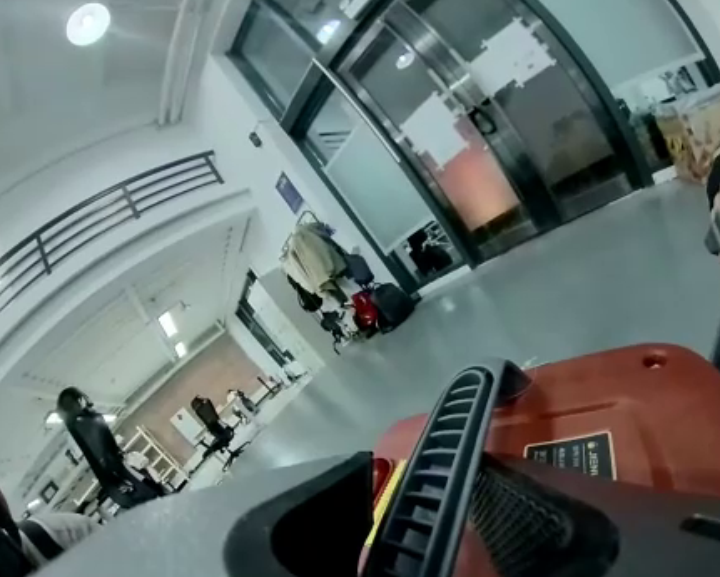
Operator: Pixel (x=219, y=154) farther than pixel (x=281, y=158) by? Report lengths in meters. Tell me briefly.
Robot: The extra depth of pixel (x=219, y=154) over pixel (x=281, y=158) is 0.80m.
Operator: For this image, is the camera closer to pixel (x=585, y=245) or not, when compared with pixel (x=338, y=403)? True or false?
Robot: true
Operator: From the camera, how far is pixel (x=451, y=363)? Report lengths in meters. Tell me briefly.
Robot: The camera is separated from pixel (x=451, y=363) by 1.13m.
